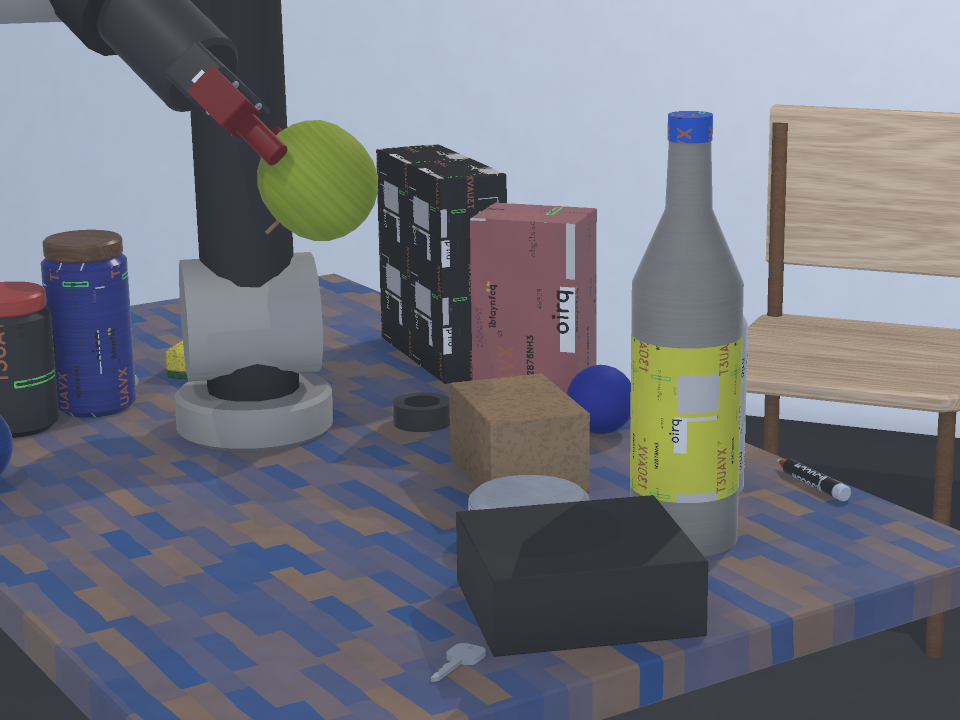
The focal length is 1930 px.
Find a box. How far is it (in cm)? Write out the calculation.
Position in the image: (533, 291)
Opposite edges: (471, 298), (596, 298)
Size in pixels = 596 - 471 = 125 px
Physical size: about 10.8 cm
Distance = focal length * physical size / size in pixels = 1930 * 10.8 / 125 = 166.8 cm
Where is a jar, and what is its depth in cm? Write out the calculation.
Position in the image: (90, 321)
Opposite edges: (81, 230), (94, 416)
Size in pixels = sqrt((94 - 81)^2 + (416 - 230)^2) = 186 px
Physical size: about 15.9 cm
Distance = focal length * physical size / size in pixels = 1930 * 15.9 / 186 = 165.0 cm
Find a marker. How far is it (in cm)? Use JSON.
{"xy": [816, 479], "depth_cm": 145.0}
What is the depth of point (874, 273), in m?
4.290
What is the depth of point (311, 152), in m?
1.104
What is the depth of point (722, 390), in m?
1.304
